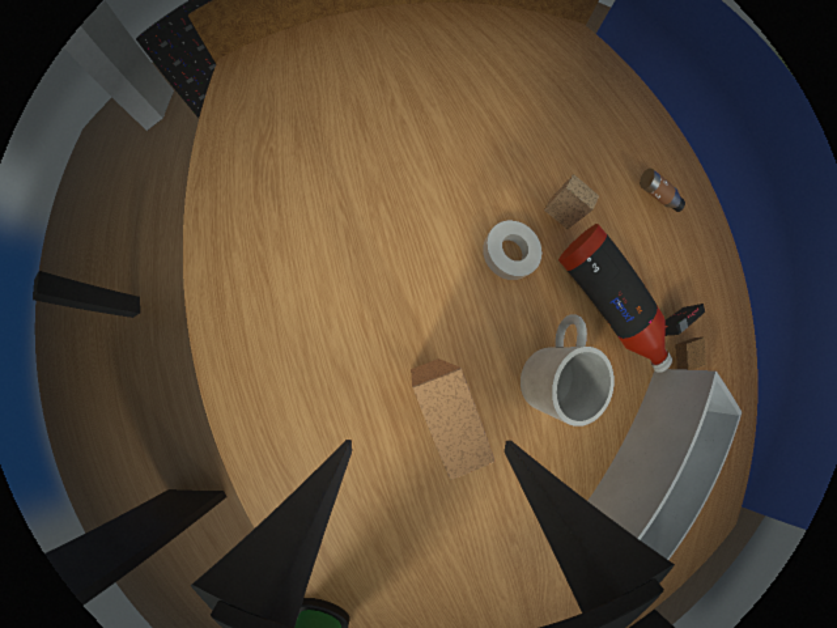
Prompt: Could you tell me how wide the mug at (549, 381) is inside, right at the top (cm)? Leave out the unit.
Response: 6.5

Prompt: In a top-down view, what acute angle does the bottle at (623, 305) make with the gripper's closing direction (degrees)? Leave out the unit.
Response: 45

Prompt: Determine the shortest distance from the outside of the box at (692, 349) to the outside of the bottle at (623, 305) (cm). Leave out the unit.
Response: 7.1

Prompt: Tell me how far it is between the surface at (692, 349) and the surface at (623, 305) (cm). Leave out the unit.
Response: 21.5

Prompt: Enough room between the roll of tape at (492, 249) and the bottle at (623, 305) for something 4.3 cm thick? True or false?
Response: False

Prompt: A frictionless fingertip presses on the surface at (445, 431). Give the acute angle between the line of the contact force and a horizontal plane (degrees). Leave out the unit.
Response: 90

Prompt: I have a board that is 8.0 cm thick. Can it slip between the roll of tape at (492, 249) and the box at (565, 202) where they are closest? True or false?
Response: False

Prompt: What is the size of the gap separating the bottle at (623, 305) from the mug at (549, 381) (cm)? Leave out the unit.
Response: 4.3

